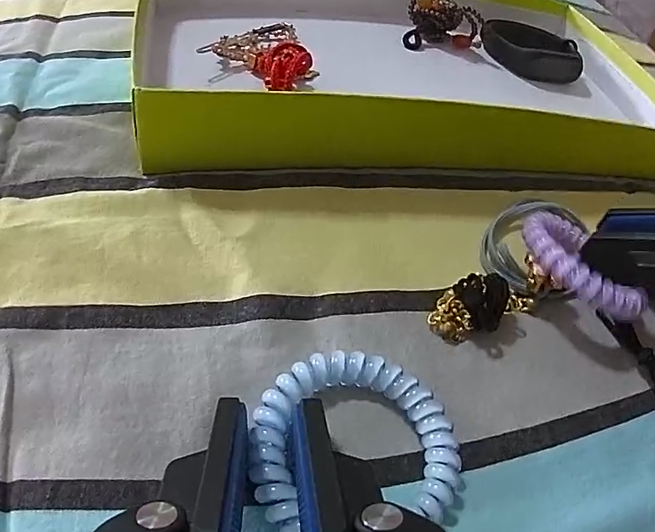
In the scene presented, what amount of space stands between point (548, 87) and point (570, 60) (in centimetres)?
2.5

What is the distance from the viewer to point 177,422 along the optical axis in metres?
0.121

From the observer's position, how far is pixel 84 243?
0.486 ft

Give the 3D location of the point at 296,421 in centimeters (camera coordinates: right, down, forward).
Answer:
(-0.6, 3.5, 11.3)

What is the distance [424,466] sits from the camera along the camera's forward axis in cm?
12.6

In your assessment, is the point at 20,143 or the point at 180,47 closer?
the point at 20,143

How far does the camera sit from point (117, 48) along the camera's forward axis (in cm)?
22.8

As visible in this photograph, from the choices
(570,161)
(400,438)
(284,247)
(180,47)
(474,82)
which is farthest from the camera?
(474,82)

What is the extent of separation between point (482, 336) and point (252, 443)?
0.078m

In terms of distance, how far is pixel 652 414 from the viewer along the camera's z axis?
0.147m

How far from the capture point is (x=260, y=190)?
0.176 metres

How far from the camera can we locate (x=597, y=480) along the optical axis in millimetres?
129

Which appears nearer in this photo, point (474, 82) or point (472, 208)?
point (472, 208)

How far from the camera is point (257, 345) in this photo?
0.459 feet

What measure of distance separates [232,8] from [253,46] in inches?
2.19

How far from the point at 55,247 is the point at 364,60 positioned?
0.574 ft

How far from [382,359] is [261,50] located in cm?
15.2

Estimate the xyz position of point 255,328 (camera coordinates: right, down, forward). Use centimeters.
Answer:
(-2.0, 1.7, 14.3)

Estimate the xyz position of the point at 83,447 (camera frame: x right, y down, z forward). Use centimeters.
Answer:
(-5.8, 4.4, 11.1)

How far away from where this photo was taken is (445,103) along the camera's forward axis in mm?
173

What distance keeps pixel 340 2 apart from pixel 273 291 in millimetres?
209

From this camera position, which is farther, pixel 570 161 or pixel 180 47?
pixel 180 47

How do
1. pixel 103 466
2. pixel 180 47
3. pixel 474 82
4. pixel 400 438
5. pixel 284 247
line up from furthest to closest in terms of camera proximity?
1. pixel 474 82
2. pixel 180 47
3. pixel 284 247
4. pixel 400 438
5. pixel 103 466
